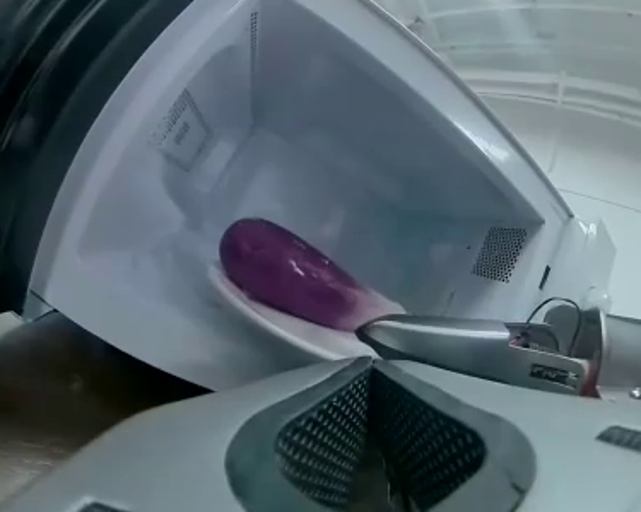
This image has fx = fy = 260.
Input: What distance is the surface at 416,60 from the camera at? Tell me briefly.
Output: Maybe 12.4 centimetres.
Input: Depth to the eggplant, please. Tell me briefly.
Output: 14.9 centimetres, roughly.
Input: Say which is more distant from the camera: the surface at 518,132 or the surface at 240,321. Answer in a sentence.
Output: I think the surface at 518,132.
